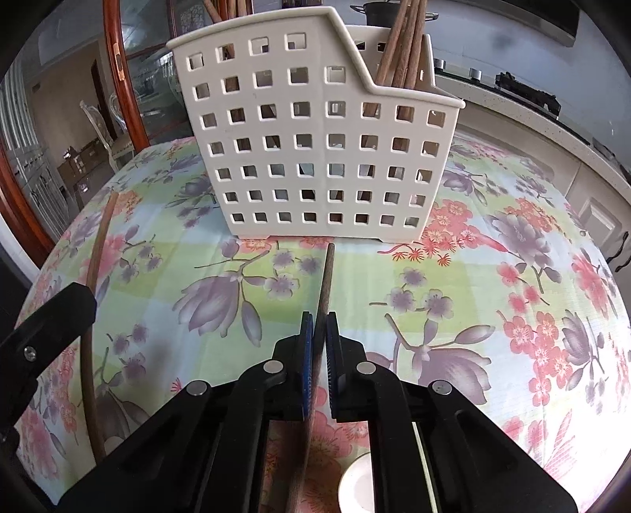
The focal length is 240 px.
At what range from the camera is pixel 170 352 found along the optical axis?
123 millimetres

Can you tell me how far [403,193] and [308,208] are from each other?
0.195 feet

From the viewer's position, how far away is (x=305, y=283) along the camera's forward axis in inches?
6.00

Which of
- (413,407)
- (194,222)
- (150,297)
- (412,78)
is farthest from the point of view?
(194,222)

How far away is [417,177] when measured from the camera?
128mm

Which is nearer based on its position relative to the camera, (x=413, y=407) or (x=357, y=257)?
(x=413, y=407)

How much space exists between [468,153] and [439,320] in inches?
11.63

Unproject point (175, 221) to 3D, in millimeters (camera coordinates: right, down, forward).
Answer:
(-135, -37, 204)

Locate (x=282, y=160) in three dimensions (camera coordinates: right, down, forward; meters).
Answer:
(-0.019, -0.055, 0.125)

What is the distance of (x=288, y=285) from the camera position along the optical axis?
0.152m

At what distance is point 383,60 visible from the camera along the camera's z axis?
0.372ft

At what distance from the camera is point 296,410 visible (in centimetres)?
6.6

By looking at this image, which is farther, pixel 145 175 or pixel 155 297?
pixel 145 175

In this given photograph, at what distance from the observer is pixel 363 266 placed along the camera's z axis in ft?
0.524

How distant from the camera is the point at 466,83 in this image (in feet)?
1.103

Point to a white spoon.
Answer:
[357, 482]

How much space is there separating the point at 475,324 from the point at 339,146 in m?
0.133

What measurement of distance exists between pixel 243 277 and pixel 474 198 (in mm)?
234
